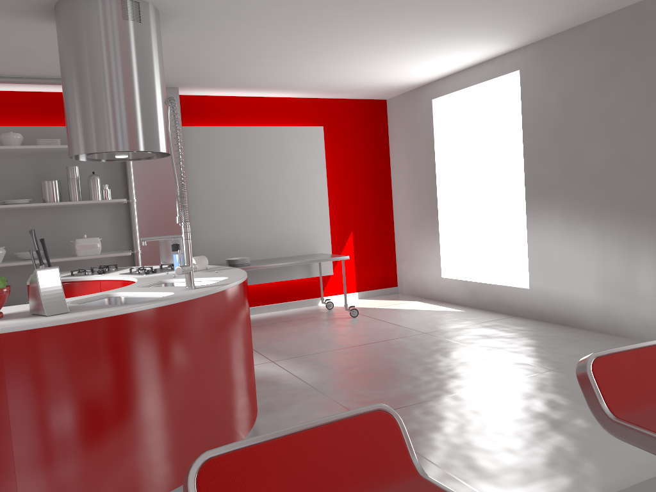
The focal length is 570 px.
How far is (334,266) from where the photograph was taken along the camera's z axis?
7300mm

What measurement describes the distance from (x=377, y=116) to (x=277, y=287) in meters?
2.62

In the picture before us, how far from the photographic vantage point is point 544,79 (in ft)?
16.8

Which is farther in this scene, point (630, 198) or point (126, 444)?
point (630, 198)

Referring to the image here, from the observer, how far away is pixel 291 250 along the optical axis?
6.72 m

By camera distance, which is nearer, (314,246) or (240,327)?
(240,327)

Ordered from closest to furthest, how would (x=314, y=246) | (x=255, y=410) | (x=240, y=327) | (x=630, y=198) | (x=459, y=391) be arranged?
(x=240, y=327) → (x=255, y=410) → (x=459, y=391) → (x=630, y=198) → (x=314, y=246)

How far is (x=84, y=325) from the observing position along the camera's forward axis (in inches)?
82.6

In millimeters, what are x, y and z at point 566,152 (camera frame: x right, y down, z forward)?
(2096, -819, 4989)

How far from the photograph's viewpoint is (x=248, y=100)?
6.74 meters

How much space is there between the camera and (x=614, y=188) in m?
4.59

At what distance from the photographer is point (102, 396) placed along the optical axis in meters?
2.14

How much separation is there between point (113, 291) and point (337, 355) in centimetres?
230

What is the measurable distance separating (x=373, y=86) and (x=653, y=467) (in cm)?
516

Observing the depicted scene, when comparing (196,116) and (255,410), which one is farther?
(196,116)

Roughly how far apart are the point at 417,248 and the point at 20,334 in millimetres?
5684

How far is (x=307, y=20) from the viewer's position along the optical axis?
419 centimetres

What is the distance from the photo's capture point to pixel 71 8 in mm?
3449

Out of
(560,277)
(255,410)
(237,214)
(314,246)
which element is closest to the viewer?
(255,410)

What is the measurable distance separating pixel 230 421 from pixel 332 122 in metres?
5.15

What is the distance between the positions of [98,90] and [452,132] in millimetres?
4436

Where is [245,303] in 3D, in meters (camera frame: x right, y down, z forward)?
(-0.44, 0.30, 3.01)

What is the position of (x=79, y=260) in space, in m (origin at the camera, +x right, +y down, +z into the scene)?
(-2.51, 0.15, 5.73)
